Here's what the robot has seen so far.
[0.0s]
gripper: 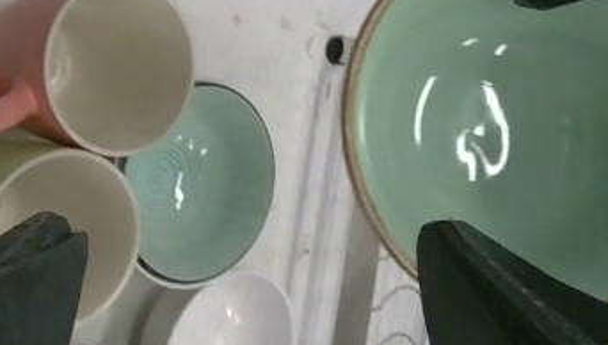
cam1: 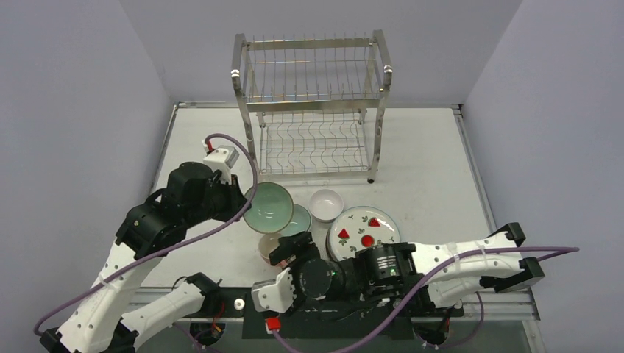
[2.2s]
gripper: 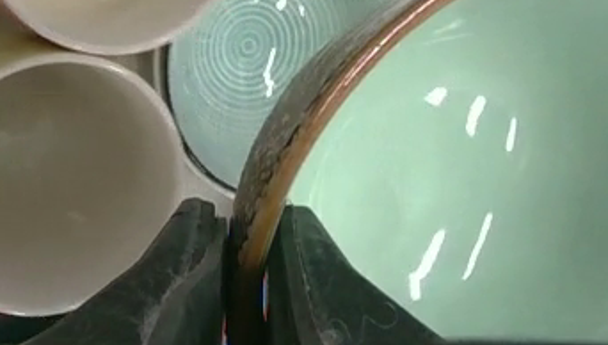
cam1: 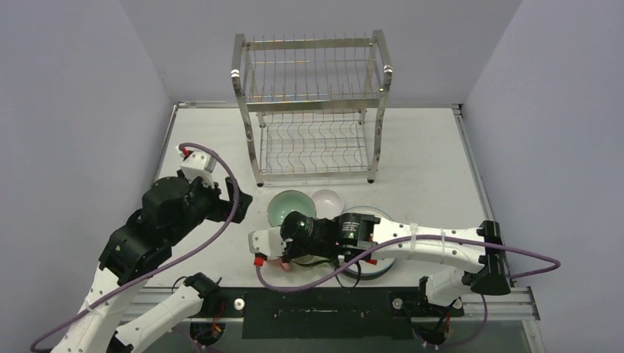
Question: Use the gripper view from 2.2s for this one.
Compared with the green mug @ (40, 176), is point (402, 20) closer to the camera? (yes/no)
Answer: yes

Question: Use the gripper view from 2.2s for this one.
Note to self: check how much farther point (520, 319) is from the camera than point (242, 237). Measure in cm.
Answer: Roughly 6.2 cm farther from the camera.

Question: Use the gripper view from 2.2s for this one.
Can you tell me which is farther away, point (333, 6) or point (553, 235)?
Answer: I think point (333, 6).

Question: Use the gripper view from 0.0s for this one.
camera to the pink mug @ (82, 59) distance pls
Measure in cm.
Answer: About 40.9 cm from the camera.

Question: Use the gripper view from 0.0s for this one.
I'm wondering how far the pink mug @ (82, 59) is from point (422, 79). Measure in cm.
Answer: Looks like 22.0 cm.

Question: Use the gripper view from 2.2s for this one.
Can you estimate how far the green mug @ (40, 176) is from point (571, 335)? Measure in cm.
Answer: 18.7 cm

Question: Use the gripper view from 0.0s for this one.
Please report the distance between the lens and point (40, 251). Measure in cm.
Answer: The depth is 11.5 cm.

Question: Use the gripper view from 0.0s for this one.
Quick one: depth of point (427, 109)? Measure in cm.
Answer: Estimated at 26.3 cm.

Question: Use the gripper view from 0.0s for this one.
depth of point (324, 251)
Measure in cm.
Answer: 62.6 cm or so.

